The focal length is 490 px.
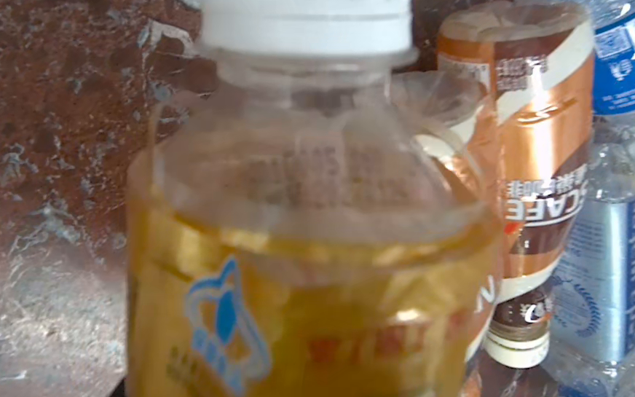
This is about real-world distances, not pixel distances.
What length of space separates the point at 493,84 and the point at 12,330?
0.188m

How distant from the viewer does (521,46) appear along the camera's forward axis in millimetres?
182

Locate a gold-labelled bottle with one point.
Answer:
(302, 293)

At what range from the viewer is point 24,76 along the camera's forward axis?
0.476 ft

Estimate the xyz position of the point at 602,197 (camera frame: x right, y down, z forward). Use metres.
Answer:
(0.130, -0.002, 0.238)

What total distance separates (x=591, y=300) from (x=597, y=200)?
47 mm

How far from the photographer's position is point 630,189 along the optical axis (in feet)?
0.778

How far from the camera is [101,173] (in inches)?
6.48

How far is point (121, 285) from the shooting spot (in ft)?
0.582

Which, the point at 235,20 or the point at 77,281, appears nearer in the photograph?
the point at 235,20

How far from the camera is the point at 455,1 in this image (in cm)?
23.3

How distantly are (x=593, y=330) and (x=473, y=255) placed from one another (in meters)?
0.224

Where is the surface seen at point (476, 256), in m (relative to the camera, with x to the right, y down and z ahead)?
(0.022, 0.007, 0.073)

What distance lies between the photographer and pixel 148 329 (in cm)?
7.0

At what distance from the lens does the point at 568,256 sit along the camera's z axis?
25.8 cm

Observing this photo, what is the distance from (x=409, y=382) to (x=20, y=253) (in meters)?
0.141
